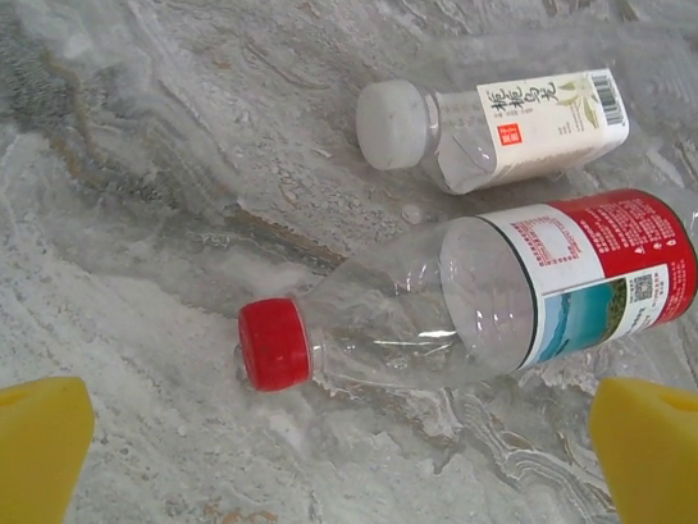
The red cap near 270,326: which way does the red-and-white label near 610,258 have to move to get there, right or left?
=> left
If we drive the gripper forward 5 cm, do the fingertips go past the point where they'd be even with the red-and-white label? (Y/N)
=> N
